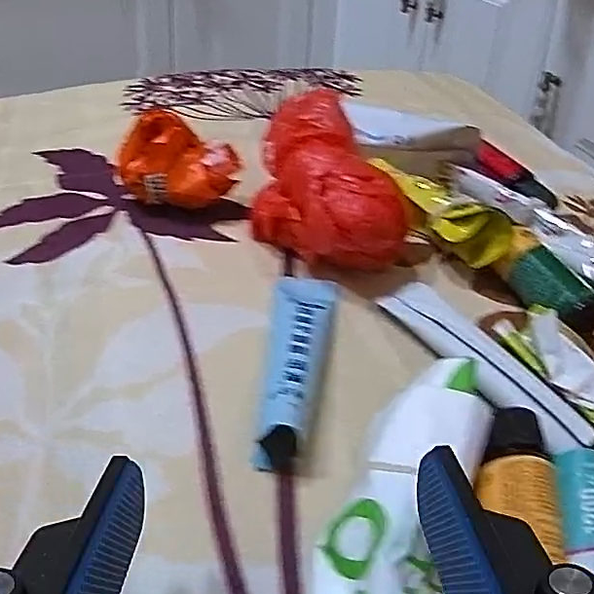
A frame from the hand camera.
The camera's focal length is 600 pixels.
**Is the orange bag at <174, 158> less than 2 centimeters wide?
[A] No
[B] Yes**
A

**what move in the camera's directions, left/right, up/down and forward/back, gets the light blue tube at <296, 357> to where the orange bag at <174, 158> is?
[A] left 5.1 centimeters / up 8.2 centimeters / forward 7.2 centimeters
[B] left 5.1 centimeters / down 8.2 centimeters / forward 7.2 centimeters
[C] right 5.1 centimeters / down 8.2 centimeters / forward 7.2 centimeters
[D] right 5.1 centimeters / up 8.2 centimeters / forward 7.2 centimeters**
A

